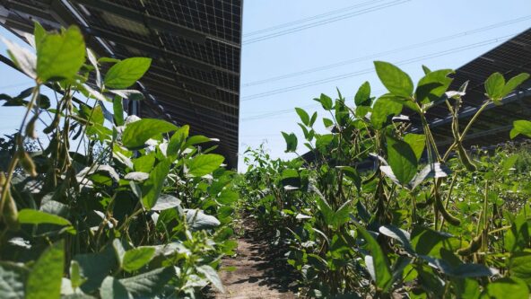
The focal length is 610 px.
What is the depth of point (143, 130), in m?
0.98
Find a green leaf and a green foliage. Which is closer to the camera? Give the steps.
Green leaf: pixel (377, 261), depth ~ 84.7 cm
Green foliage: pixel (126, 73), depth ~ 95.0 cm
Compare the depths: 84.7 < 95.0
Closer: green leaf
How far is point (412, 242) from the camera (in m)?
0.91
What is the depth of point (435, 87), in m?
0.93
